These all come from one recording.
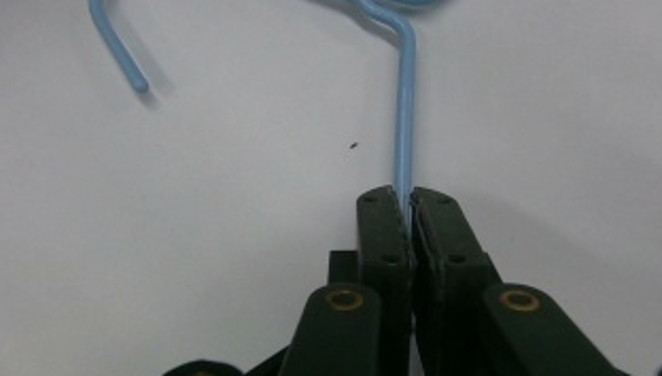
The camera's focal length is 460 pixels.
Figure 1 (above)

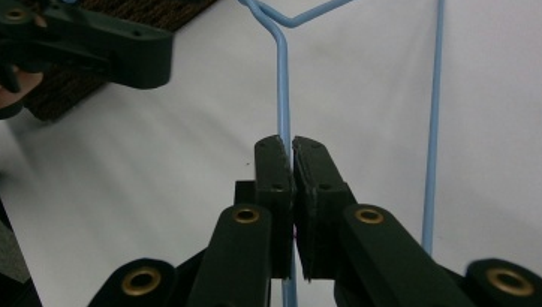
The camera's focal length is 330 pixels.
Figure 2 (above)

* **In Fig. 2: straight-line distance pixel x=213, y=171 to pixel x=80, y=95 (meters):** 0.160
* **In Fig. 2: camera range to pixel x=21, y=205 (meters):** 0.245
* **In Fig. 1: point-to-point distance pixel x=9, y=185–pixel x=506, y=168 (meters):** 0.138
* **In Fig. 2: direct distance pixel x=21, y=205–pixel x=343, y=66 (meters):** 0.271
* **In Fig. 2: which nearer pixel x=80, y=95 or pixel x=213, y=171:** pixel x=213, y=171
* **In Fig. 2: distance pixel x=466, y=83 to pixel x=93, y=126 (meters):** 0.289
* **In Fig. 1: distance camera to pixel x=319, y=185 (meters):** 0.122
